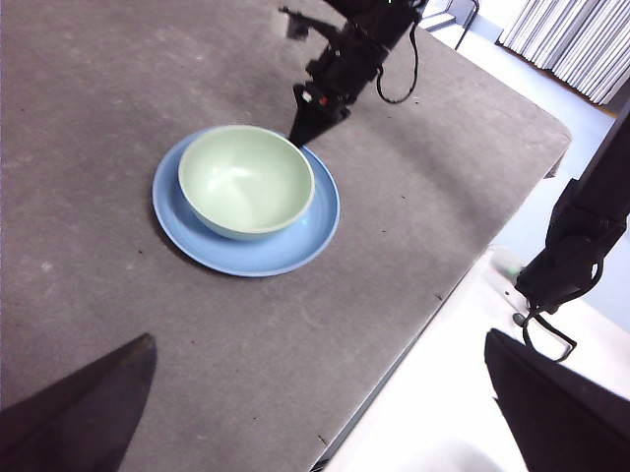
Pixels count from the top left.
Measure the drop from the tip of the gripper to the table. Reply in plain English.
The fingertips are 11.0 inches off the table.

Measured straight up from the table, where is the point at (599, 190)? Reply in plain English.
Measured up from the table, the point at (599, 190) is at 6.5 inches.

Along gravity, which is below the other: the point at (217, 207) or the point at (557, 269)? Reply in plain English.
The one that's lower is the point at (217, 207).

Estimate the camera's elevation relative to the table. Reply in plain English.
The lens's height over the table is 15.2 inches.

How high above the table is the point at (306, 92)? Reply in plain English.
The point at (306, 92) is 3.9 inches above the table.

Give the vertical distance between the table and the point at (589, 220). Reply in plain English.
Measured up from the table, the point at (589, 220) is at 5.4 inches.

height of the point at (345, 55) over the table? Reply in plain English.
The point at (345, 55) is 6.2 inches above the table.

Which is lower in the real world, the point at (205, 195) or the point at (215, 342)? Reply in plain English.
The one that's lower is the point at (215, 342).

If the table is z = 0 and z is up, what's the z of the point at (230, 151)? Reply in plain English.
The point at (230, 151) is 1.9 inches above the table.

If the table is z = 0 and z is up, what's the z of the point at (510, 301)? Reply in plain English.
Measured up from the table, the point at (510, 301) is at 0.0 inches.

